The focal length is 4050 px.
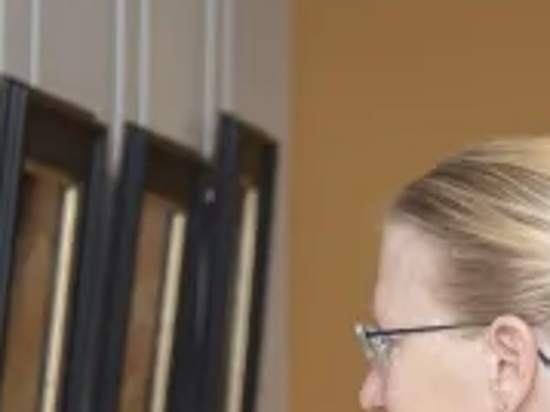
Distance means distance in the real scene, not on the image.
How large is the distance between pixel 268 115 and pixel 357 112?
35 cm

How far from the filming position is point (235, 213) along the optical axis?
8561mm

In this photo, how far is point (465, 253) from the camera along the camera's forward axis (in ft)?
11.1

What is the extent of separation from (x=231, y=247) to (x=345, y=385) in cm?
115

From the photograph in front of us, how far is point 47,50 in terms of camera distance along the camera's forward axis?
709 centimetres

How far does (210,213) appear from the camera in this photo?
329 inches

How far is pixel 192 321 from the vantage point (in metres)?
8.27

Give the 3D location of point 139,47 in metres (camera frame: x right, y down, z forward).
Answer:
(-0.26, -0.31, 7.83)

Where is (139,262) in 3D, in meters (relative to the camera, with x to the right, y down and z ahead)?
(-0.26, 0.11, 7.70)

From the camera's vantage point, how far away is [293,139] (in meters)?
9.57

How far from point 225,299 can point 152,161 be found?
2.89 feet

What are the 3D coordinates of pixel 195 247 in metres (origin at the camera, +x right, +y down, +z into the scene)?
(-0.16, 0.08, 8.23)

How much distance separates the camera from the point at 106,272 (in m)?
7.38

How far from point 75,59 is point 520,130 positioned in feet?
7.94

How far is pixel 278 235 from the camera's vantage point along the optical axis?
9.49m

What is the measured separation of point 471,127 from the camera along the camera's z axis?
9531 mm
